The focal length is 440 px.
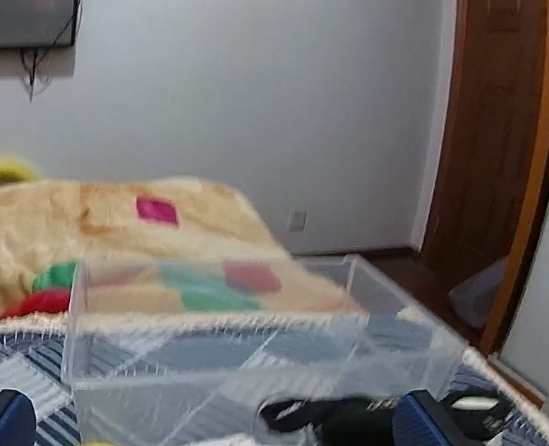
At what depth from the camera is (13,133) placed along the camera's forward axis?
1.295 meters

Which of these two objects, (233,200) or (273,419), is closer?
(273,419)

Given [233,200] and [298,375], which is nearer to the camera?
[298,375]

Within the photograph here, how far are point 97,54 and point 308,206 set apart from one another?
1154mm

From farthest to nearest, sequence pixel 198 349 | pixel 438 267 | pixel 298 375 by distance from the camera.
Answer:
pixel 438 267
pixel 198 349
pixel 298 375

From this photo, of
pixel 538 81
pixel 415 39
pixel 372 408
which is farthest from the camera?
pixel 415 39

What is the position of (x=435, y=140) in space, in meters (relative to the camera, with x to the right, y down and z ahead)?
(0.909, -0.472, 2.300)

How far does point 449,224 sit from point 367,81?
0.877 meters

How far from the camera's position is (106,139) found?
4.858 feet

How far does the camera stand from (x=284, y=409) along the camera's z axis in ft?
0.682

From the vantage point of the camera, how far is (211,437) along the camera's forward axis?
0.223m

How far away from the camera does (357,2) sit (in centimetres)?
183.5

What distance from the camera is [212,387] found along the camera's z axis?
209 mm

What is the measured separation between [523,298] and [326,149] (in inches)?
43.17

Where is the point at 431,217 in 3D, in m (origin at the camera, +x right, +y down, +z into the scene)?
(0.894, -0.050, 2.362)

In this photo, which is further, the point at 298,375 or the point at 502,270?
the point at 502,270

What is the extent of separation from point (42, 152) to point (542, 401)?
1.896m

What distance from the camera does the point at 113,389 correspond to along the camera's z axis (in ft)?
0.622

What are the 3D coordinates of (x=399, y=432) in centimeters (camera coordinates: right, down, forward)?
(3.6, 5.6, 10.6)

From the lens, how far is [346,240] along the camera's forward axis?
88.50 inches

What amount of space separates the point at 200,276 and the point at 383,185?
2011mm

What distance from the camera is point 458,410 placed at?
0.645ft

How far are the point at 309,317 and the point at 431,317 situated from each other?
0.488 feet
